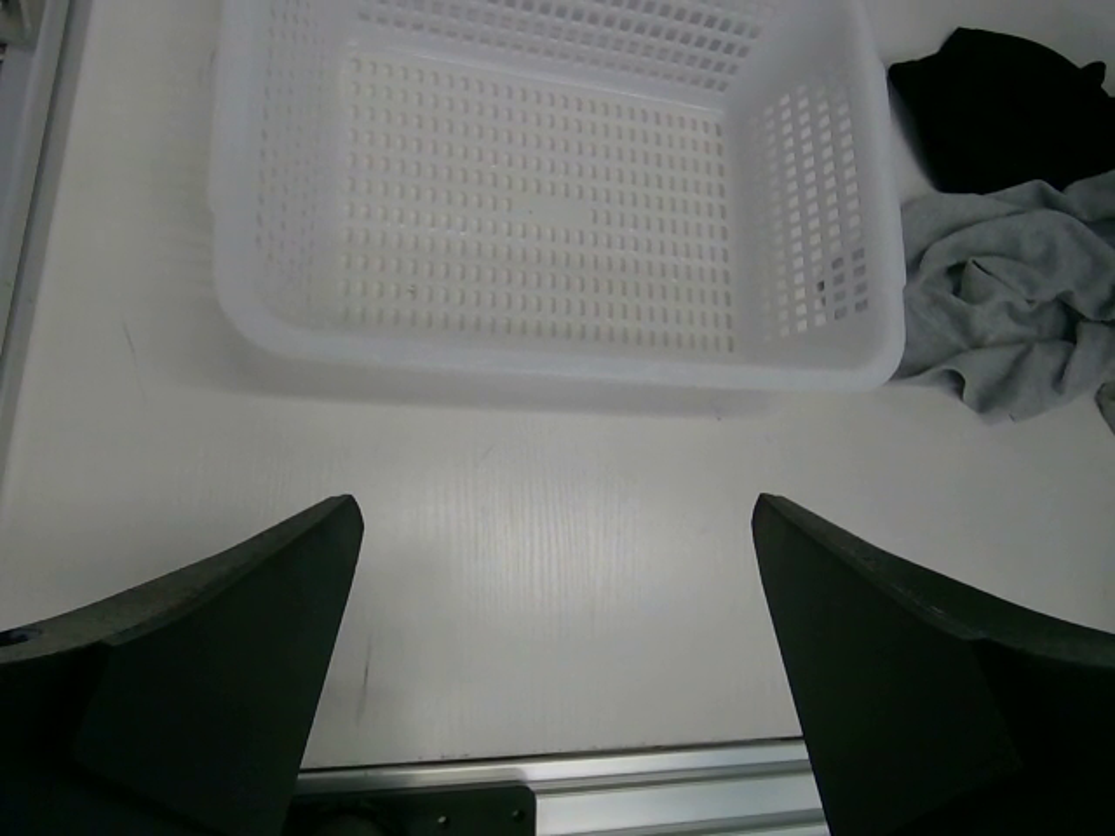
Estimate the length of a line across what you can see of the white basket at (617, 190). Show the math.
Real size ≈ 35.3 cm
Opposite edges: (209, 195), (894, 195)
Size in the image = 894 - 209 = 685 px
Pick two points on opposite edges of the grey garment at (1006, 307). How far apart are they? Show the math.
Real size ≈ 17.7 cm
Opposite edges: (1006, 190), (1006, 413)
Size in the image = 413 - 190 = 223 px
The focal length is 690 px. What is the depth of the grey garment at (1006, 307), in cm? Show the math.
Distance from the camera = focal length × real size / size in the image = 690 × 17.7 / 223 = 54.8 cm
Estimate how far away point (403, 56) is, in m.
0.421
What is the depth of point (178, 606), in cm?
8.5
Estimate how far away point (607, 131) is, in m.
0.457
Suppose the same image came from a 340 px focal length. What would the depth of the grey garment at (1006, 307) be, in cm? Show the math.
Distance from the camera = focal length × real size / size in the image = 340 × 17.7 / 223 = 27.0 cm
